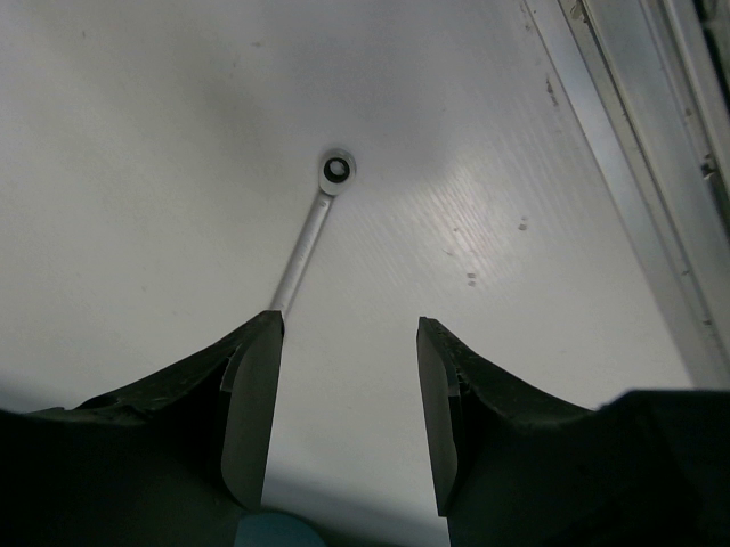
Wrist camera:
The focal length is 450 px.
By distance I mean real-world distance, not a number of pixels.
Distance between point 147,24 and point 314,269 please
Looks like 14.5cm.
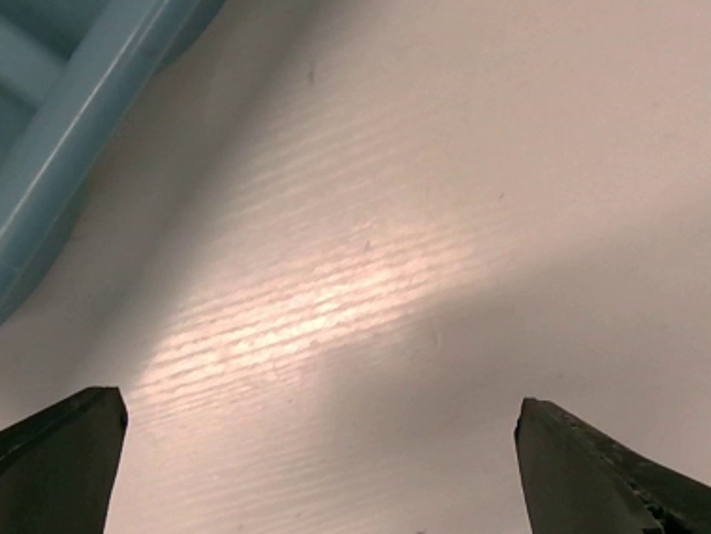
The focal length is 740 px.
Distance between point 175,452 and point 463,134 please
Looks like 16.6cm.
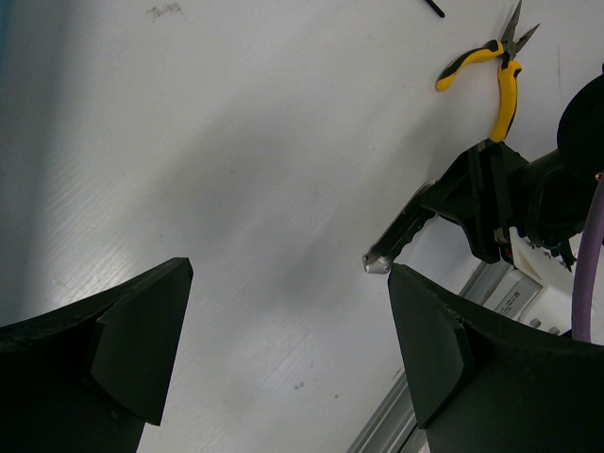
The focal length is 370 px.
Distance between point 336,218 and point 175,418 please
Looks like 21.6cm.
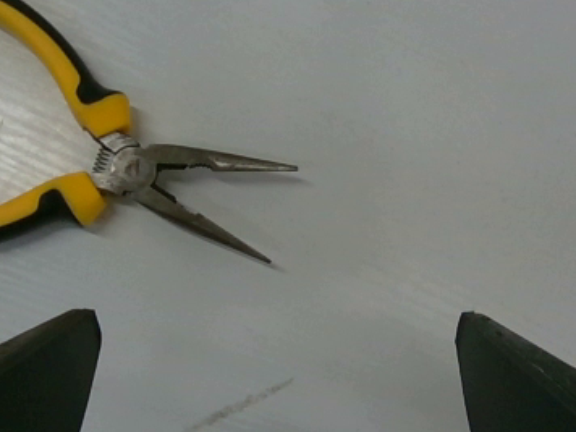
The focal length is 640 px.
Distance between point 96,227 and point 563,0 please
Looks like 21.5cm.
